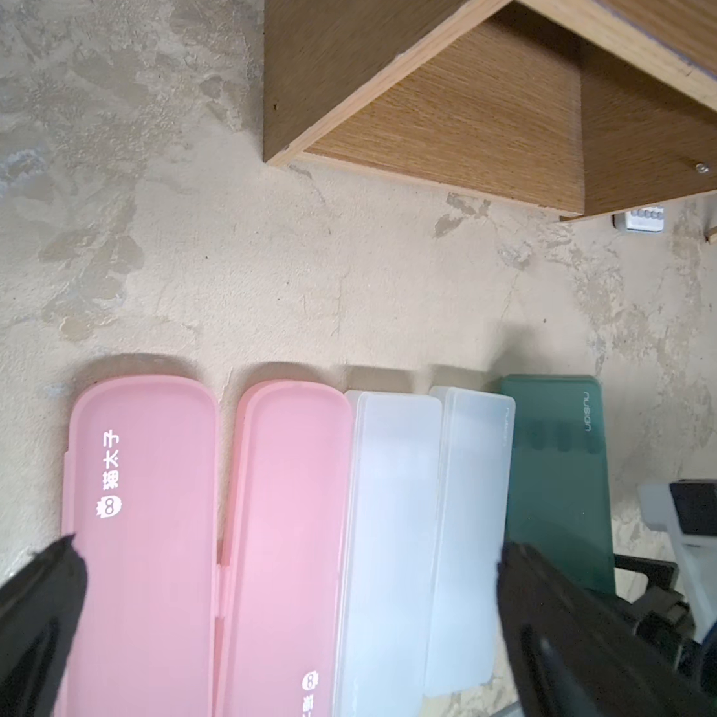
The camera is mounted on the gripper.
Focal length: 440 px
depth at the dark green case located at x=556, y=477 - 34.6 cm
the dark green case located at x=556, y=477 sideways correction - Right 20.6 cm
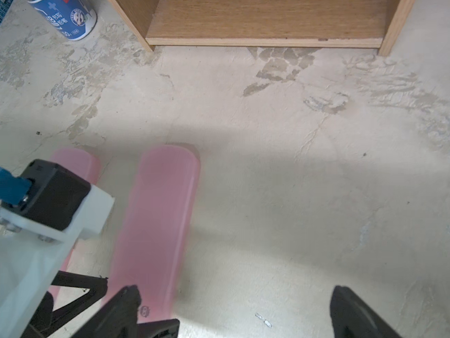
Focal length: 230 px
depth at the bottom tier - 29.3 cm
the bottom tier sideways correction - Right 3.6 cm
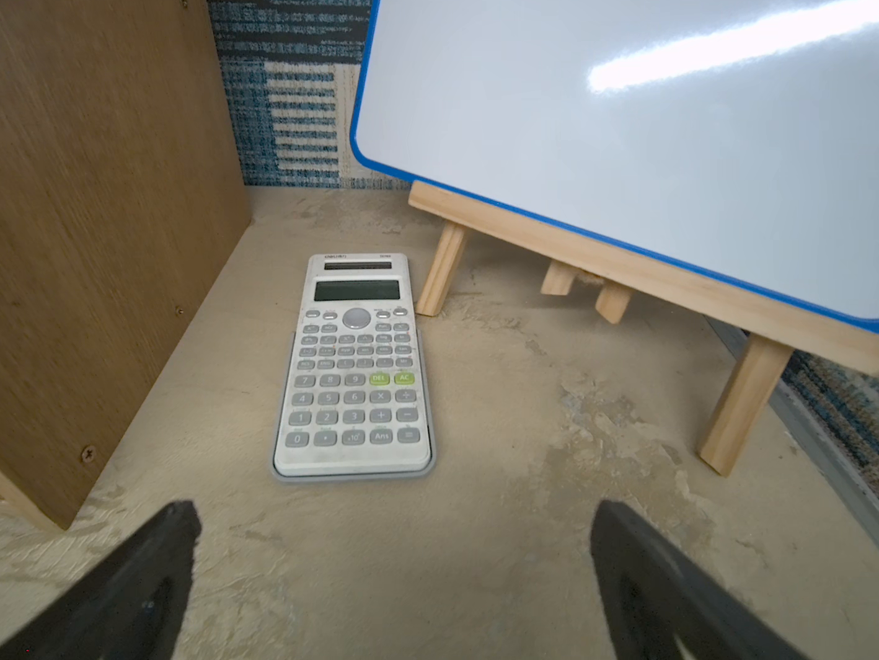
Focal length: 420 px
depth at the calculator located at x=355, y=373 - 24.3 cm
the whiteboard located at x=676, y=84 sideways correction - Right 12.8 cm
